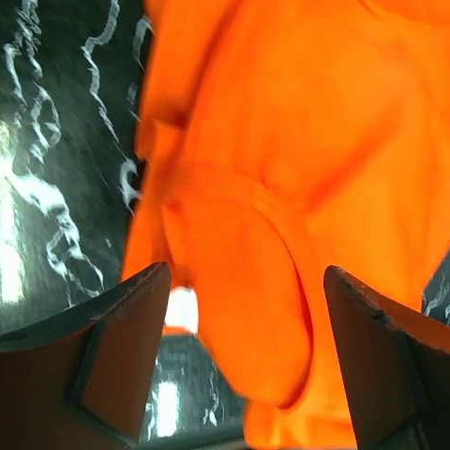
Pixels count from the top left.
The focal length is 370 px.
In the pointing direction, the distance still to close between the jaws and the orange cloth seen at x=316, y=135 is 10 cm.
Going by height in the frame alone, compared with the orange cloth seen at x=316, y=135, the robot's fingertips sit lower.
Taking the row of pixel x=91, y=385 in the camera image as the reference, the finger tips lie above it.
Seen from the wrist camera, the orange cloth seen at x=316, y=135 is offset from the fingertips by 4 cm right.
